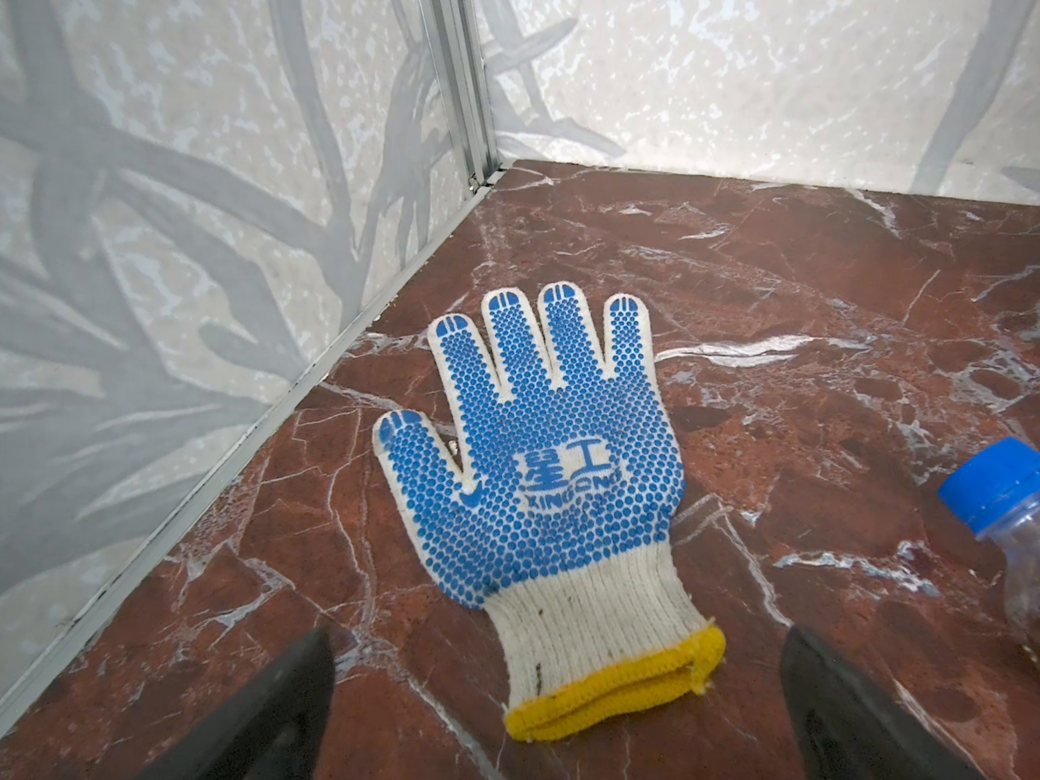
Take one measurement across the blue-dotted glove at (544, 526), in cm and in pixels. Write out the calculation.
Real size ≈ 21.8 cm
Edge pixels: (490, 293), (591, 724)
Size in the image = √((591 − 490)² + (724 − 293)²) = 443 px
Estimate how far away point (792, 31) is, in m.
0.323
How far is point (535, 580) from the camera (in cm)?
17.0
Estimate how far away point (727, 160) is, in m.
0.394
